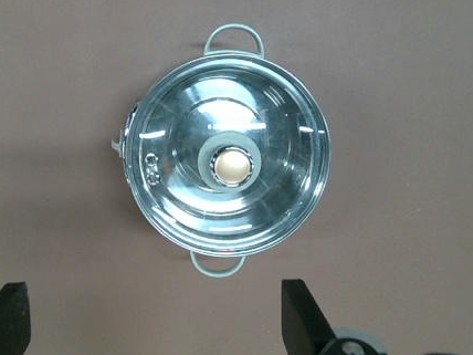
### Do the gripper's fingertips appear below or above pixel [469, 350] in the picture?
above

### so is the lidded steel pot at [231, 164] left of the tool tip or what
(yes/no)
no

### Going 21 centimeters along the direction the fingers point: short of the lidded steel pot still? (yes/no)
yes

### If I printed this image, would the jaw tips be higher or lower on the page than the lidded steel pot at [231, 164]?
lower

